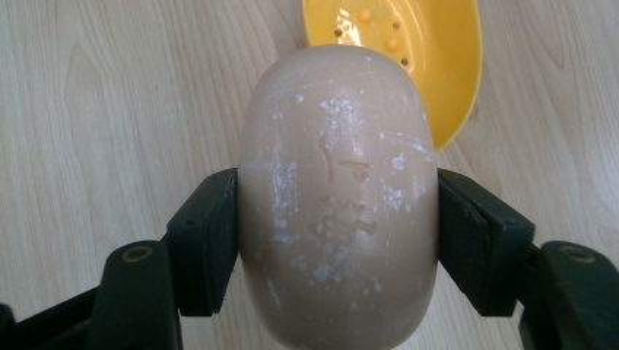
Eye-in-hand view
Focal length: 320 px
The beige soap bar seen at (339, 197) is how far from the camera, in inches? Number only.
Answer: 2.7
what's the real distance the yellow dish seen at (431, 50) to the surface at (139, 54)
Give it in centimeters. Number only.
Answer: 16.9
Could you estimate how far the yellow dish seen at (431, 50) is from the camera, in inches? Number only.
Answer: 6.7
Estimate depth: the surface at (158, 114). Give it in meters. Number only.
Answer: 0.186
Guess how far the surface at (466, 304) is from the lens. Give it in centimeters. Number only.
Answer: 18.1
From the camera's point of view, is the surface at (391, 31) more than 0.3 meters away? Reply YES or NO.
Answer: NO.
